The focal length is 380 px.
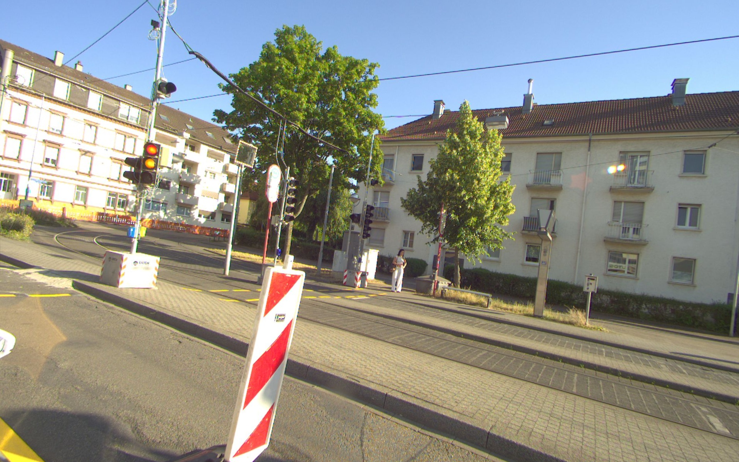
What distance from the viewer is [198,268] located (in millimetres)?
14037

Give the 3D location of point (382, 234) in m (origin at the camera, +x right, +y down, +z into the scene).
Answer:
(0.91, -0.54, 30.45)

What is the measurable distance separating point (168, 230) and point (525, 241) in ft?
124

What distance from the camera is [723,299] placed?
1985 cm

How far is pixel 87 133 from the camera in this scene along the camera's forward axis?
41358 mm

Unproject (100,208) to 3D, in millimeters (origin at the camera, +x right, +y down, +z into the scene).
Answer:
(-30520, -3589, 42804)

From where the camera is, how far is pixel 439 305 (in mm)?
12730

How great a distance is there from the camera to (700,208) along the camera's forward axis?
2073cm

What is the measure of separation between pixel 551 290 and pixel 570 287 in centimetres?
89

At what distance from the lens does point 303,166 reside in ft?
66.4

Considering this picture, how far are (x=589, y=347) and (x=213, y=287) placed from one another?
31.7ft

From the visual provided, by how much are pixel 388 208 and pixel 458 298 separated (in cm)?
1634

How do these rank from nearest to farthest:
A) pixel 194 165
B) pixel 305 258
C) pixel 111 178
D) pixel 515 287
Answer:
1. pixel 515 287
2. pixel 305 258
3. pixel 111 178
4. pixel 194 165

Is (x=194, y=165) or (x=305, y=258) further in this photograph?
(x=194, y=165)

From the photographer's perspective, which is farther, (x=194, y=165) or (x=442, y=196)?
(x=194, y=165)

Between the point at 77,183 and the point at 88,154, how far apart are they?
3248 mm

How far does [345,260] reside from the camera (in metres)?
16.7

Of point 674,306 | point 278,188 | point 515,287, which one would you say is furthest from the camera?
point 515,287

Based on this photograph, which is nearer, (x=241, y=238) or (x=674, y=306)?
(x=674, y=306)

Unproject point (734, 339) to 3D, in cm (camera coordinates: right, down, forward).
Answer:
(1530, 398, 1598)

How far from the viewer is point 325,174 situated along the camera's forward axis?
61.9 feet

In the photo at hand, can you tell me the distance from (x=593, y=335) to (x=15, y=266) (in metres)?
14.5

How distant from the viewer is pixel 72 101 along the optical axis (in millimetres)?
39773
